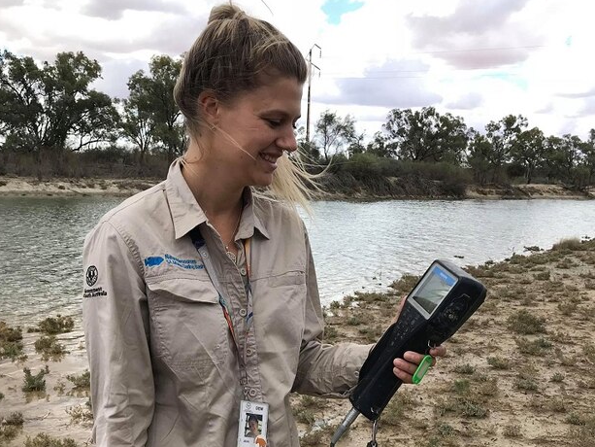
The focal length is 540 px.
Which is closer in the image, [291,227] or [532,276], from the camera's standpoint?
[291,227]

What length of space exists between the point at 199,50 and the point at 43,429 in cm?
528

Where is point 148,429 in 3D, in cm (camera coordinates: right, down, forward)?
(-44, 61, 159)

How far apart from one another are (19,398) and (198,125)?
6000 millimetres

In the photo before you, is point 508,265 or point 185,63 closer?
point 185,63

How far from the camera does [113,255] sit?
1533 mm

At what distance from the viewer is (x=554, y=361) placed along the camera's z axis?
7.67 metres

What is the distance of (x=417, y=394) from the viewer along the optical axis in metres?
6.49

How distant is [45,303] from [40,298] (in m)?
0.46

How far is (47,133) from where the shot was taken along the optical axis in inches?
2294

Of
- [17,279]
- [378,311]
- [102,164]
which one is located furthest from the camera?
[102,164]

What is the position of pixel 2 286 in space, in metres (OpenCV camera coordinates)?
(-6.88, 1.46, 12.34)

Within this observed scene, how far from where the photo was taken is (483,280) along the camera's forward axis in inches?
571

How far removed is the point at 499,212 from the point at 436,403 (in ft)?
153

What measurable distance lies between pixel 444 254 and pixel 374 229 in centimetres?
796

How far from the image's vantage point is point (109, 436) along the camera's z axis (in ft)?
4.80

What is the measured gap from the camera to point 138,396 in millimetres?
1514

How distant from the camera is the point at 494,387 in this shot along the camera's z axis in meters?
6.54

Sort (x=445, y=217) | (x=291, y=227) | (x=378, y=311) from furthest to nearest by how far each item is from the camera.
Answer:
(x=445, y=217) > (x=378, y=311) > (x=291, y=227)

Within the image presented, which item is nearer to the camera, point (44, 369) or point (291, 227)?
point (291, 227)

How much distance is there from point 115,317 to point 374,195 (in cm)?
6450

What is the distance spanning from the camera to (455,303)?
197 centimetres

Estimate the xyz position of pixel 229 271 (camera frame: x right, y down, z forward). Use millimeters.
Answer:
(-220, 156, 1735)
